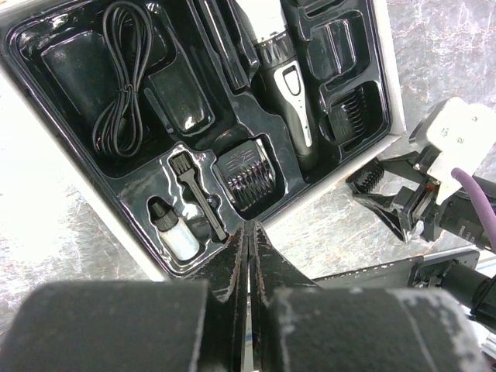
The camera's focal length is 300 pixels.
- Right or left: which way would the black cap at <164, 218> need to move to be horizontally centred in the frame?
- right
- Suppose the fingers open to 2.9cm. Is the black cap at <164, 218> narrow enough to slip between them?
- yes
